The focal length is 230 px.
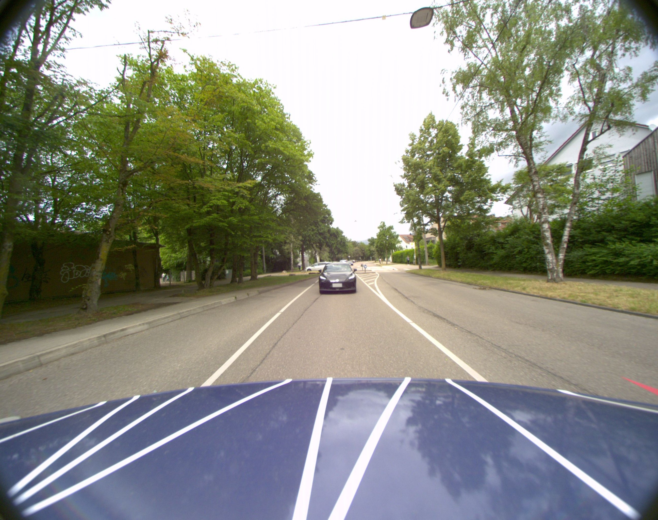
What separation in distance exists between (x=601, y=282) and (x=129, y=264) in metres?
28.4

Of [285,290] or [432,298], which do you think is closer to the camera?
[432,298]

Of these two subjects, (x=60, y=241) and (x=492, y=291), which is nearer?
(x=492, y=291)

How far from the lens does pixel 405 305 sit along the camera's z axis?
807 cm

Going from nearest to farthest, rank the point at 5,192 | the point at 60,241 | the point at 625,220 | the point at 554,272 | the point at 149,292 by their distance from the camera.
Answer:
the point at 5,192 → the point at 554,272 → the point at 625,220 → the point at 60,241 → the point at 149,292

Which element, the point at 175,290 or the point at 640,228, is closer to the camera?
the point at 640,228

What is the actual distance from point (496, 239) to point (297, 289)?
15.5 meters

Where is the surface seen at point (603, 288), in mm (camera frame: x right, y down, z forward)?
(9757, 939, 8261)

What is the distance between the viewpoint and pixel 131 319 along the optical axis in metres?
7.60

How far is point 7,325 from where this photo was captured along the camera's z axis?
22.0 feet

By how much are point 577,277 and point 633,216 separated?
3447mm

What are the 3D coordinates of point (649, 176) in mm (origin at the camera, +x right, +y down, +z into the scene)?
(19516, -5252, 14141)

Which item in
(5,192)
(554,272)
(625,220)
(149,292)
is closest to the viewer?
(5,192)

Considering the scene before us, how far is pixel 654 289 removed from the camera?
26.5 feet

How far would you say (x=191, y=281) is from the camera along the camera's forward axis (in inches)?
955

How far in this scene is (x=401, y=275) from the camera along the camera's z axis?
21513 millimetres

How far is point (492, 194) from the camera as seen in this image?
15.9 meters

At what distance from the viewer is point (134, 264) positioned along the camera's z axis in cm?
1823

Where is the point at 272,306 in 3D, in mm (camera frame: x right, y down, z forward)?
(-2174, 1676, 8748)

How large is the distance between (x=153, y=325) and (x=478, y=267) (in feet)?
74.7

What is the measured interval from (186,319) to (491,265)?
68.2ft

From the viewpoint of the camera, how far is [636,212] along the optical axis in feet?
32.0

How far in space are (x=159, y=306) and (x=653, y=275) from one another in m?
20.1
